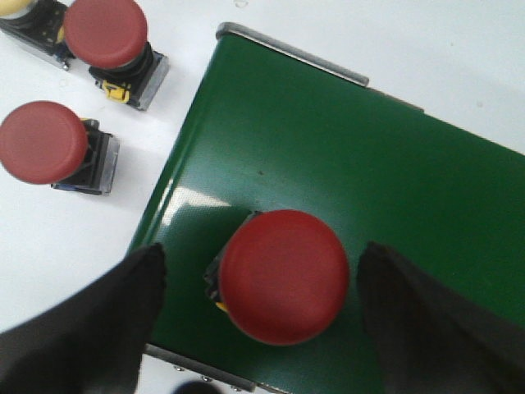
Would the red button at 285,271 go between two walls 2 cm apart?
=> No
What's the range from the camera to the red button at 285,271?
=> 11.7 cm
